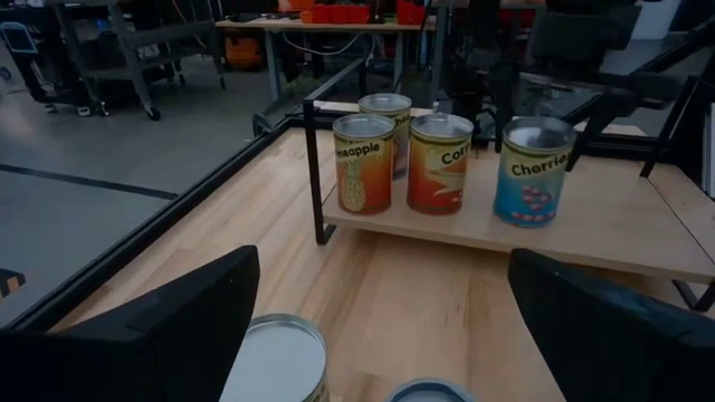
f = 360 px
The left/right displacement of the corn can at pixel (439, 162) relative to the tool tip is 2.9 inches right.
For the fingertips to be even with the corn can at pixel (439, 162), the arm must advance 11.0 inches.
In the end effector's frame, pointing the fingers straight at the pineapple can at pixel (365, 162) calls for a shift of 0.2 inches left and 1.4 inches down.
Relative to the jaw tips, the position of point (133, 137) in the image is higher.
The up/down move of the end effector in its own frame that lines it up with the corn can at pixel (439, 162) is 1.3 inches down.
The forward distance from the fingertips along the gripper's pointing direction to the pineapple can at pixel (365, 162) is 11.1 inches.
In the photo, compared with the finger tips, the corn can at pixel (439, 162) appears higher.
